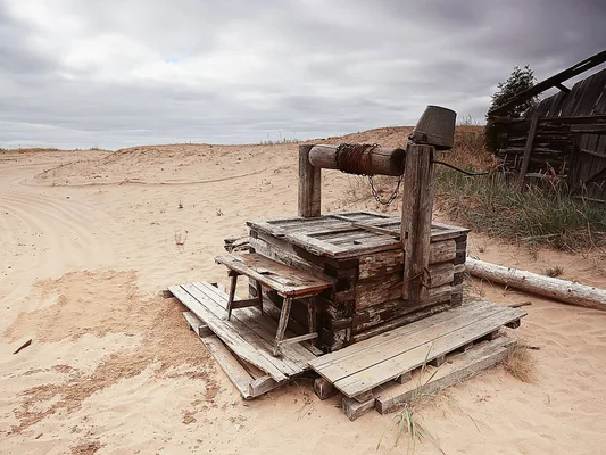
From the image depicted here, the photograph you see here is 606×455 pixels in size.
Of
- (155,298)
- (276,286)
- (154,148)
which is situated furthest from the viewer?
(154,148)

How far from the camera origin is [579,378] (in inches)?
134

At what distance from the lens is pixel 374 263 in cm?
336

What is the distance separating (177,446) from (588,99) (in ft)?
34.7

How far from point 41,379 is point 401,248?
3261mm

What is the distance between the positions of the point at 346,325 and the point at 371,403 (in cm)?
65

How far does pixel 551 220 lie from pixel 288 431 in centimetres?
554

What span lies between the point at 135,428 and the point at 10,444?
0.78 m

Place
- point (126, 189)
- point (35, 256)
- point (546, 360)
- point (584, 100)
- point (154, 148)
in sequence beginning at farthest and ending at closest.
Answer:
point (154, 148) > point (126, 189) > point (584, 100) > point (35, 256) > point (546, 360)

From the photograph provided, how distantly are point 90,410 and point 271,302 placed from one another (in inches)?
70.1

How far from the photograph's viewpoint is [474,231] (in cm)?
700

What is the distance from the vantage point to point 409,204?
3.29 meters

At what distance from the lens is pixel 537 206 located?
6.74 m

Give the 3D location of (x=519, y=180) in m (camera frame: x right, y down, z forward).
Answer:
(5.61, -1.23, 10.41)

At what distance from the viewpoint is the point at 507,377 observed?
3380mm

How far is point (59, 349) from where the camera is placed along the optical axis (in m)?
3.93

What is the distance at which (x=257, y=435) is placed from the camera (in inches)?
107

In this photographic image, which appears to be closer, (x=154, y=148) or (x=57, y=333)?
(x=57, y=333)

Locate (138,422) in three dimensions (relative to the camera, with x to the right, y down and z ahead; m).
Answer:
(-1.17, 1.38, 2.87)

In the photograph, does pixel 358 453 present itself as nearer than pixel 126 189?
Yes

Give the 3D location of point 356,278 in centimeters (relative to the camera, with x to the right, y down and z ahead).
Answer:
(44, 41, 328)

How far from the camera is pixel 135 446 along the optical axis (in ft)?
8.68

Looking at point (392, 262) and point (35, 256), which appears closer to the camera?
point (392, 262)
